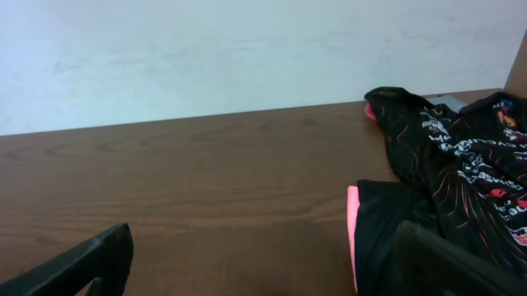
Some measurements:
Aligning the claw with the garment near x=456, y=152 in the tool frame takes 27.0 cm to the right and 8.9 cm down.
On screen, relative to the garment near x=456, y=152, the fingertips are lower.
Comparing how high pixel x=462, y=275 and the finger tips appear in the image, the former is lower.
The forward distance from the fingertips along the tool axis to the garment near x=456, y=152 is 26.2 cm.
